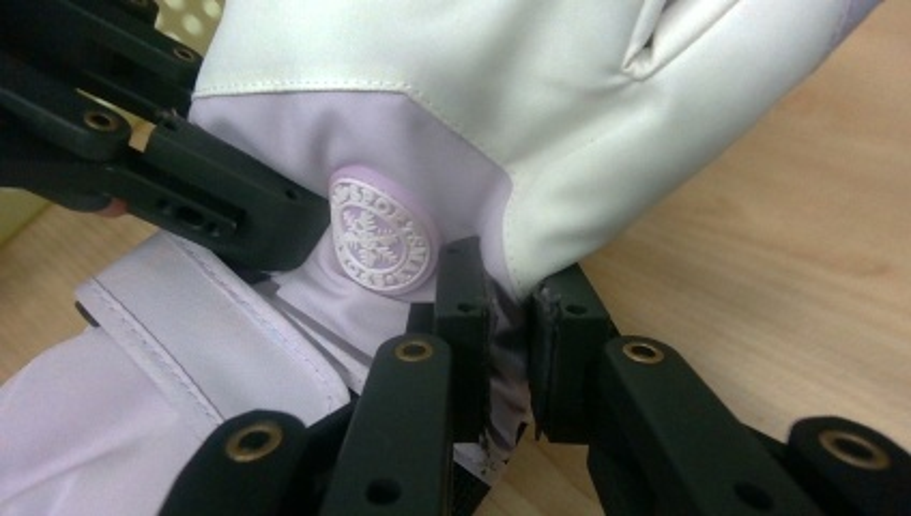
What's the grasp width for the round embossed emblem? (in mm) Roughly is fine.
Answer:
20 millimetres
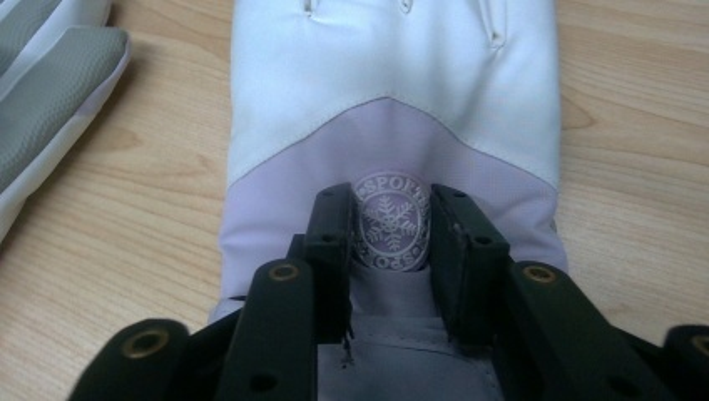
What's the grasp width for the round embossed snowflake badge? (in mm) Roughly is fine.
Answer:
18 millimetres
